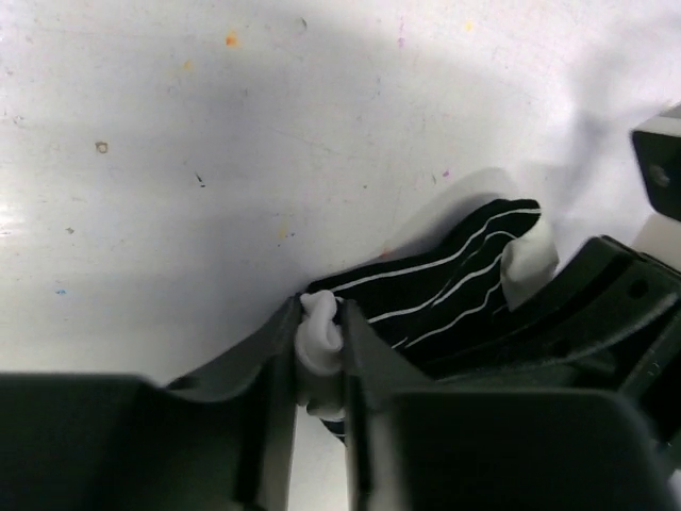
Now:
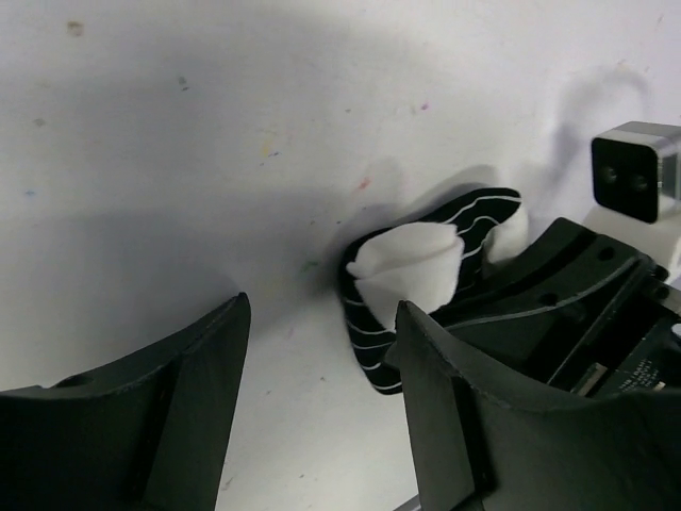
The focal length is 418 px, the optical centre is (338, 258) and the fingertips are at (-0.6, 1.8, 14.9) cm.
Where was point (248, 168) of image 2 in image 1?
[265, 250]
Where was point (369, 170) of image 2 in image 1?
[387, 241]
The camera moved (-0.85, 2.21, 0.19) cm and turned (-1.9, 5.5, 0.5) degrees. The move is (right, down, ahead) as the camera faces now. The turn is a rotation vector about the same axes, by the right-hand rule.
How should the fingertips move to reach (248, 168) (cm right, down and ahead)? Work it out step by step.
Same point in image 1: (265, 250)
Lens distortion: small
Corrected for the turn = (265, 250) rotated by (1.9, -5.5, -0.5) degrees = (223, 237)
Disparity in y = 237 − 168 = 69 px
Pixels from centre = 237 − 258 = -21 px
Depth = (focal length × move down − pixels from centre × move ahead) / disparity = (418 × 2.21 − (-21) × 0.19) / 69 = (923.78 − (-3.99)) / 69 = 927.77 / 69 = 13.4 cm
Right of the camera = (x − centre x) × depth / focal length = (248 − 338) × 13.4 / 418 = -2.9 cm
Down from the camera = (y − centre y) × depth / focal length = (168 − 258) × 13.4 / 418 = -2.9 cm
Offset = (right, down, depth) − fingertips = (-2.9, -2.9, 13.4) − (-0.6, 1.8, 14.9) = (-2.3, -4.7, -1.5) cm
Would the fingertips close on that exact spot? no
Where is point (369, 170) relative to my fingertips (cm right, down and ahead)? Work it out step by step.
Same point in image 1: (387, 241)
Lens distortion: small
Corrected for the turn = (387, 241) rotated by (1.9, -5.5, -0.5) degrees = (346, 227)
Disparity in y = 227 − 170 = 57 px
Pixels from centre = 227 − 258 = -31 px
Depth = (focal length × move down − pixels from centre × move ahead) / disparity = (418 × 2.21 − (-31) × 0.19) / 57 = (923.78 − (-5.89)) / 57 = 929.67 / 57 = 16.3 cm
Right of the camera = (x − centre x) × depth / focal length = (369 − 338) × 16.3 / 418 = 1.2 cm
Down from the camera = (y − centre y) × depth / focal length = (170 − 258) × 16.3 / 418 = -3.4 cm
Offset = (right, down, depth) − fingertips = (1.2, -3.4, 16.3) − (-0.6, 1.8, 14.9) = (1.8, -5.2, 1.4) cm
Would the fingertips close on that exact spot? no
